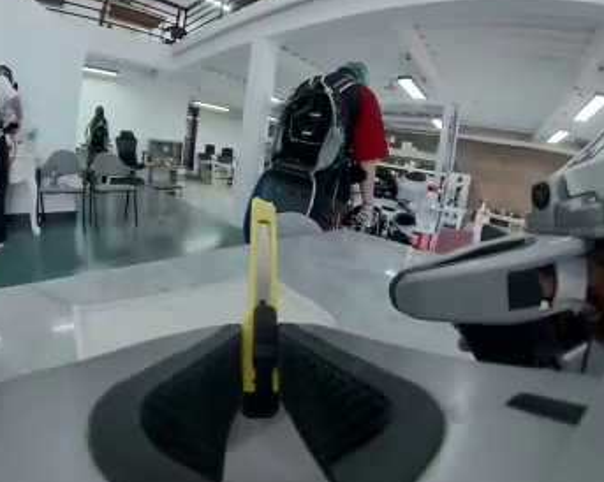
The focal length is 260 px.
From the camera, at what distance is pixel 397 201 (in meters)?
2.17

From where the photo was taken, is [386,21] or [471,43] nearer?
[386,21]

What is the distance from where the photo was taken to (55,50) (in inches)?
59.94

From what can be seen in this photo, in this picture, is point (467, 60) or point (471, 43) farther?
point (467, 60)

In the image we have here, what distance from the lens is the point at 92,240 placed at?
199.3cm

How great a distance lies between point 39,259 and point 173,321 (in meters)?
2.18

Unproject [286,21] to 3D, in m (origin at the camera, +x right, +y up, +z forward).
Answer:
(-0.090, 2.307, 2.254)

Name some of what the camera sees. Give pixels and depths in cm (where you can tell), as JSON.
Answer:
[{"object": "knife", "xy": [261, 314]}, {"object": "box", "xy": [147, 321], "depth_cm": 23.3}]

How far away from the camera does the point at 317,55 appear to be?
3457mm

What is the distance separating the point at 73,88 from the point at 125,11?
251.4 centimetres

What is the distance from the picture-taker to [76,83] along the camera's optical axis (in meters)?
1.84

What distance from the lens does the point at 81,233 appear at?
6.689 ft

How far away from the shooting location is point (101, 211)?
2665 mm

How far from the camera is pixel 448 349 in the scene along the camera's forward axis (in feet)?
1.32

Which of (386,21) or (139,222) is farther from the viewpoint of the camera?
(139,222)

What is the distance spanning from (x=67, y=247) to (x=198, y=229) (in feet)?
4.67

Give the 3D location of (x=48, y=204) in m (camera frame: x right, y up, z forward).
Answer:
(-2.646, 0.292, 2.034)

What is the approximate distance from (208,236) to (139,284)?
248.8 centimetres
